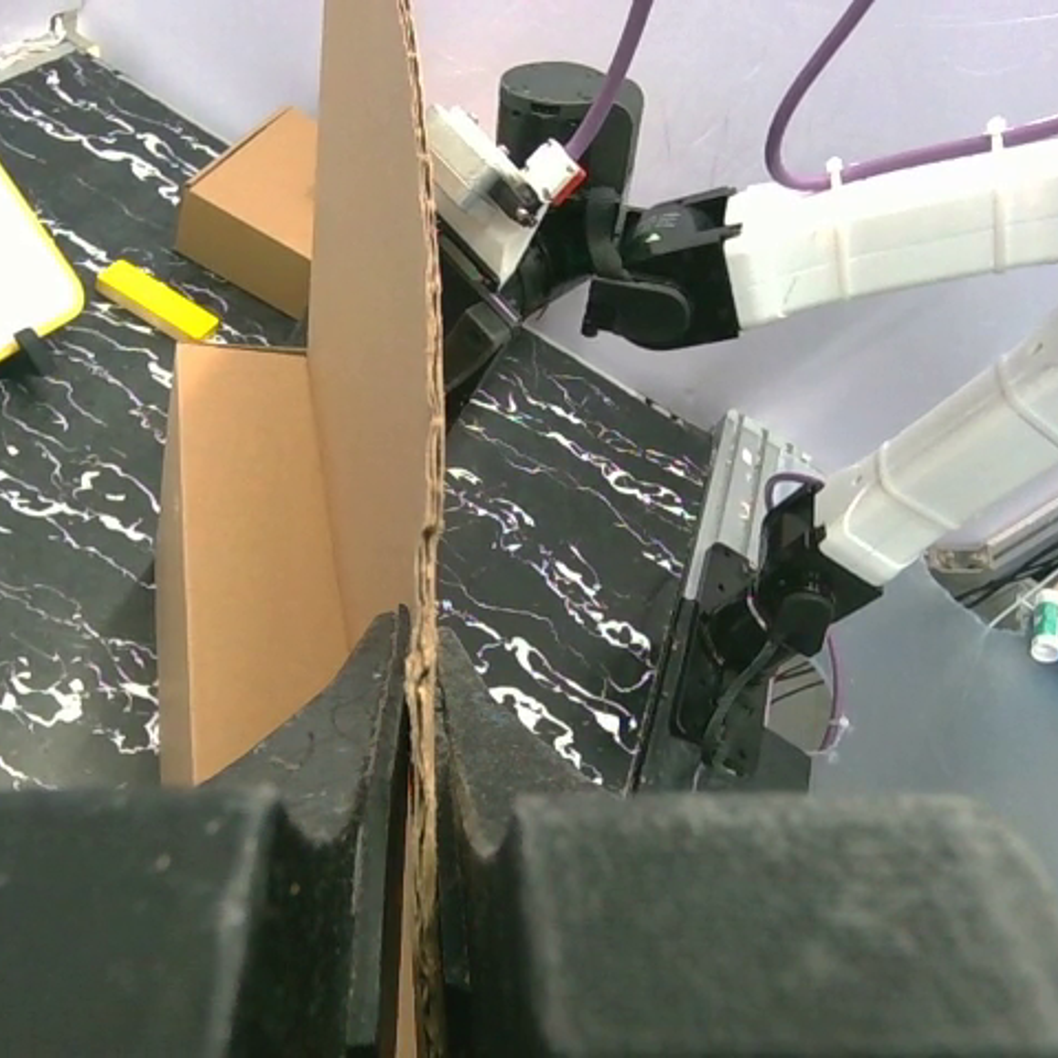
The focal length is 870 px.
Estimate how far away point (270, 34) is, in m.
0.777
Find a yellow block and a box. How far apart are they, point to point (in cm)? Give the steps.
Yellow block: at (126, 285), depth ≈ 63.0 cm
Box: at (250, 208), depth ≈ 65.6 cm
Difference across the image ≈ 10.8 cm
Depth difference = 65.6 − 63.0 = 2.6 cm
Total distance = √(difference across the image² + depth difference²) = √(10.8² + 2.6²) = 11.1 cm
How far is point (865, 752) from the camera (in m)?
0.665
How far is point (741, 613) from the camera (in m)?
0.626
